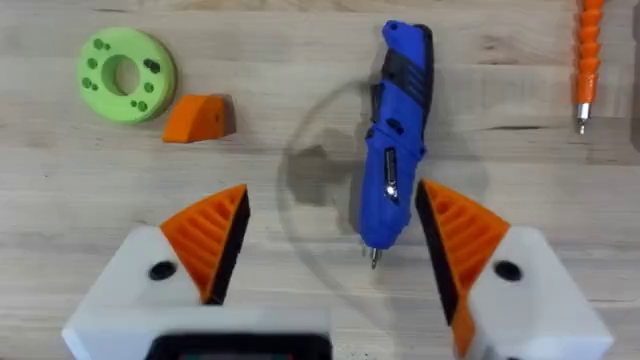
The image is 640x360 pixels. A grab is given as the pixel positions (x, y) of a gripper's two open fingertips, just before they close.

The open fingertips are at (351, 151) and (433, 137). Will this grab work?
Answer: Yes

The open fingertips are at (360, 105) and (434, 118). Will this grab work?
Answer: Yes

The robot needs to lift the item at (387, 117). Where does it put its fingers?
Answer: [[353, 136], [435, 141]]

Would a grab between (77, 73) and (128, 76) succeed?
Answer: Yes

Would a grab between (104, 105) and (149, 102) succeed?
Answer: No

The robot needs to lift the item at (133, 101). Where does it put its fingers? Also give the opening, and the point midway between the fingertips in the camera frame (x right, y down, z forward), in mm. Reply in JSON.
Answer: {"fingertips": [[126, 79], [127, 128]], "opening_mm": 48, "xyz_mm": [-196, -70, 363]}

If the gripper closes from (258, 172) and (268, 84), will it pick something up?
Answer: No

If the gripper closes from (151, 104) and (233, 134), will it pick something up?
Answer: Yes

